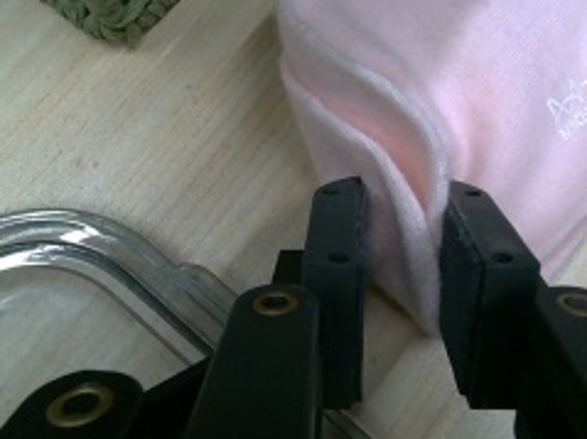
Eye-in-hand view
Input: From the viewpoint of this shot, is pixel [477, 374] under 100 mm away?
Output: yes
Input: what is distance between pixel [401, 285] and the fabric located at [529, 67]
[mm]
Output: about 48 mm
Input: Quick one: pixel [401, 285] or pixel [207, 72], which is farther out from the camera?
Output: pixel [207, 72]
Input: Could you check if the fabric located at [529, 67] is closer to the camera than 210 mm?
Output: yes
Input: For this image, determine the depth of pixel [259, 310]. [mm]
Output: about 72 mm
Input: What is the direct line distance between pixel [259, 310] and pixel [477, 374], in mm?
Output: about 34 mm
